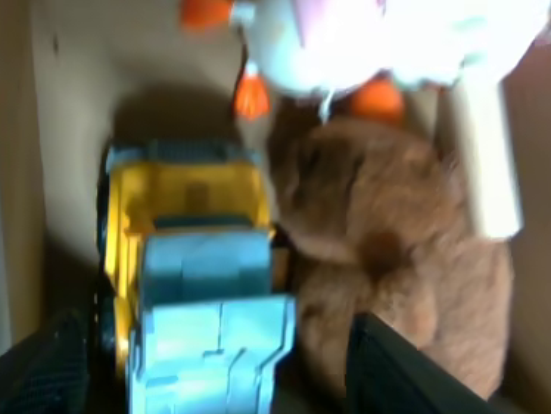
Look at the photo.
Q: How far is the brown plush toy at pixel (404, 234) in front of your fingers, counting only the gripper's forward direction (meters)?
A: around 0.051 meters
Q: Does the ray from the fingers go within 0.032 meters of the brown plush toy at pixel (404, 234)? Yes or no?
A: no
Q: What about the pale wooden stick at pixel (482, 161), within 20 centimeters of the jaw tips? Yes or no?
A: yes
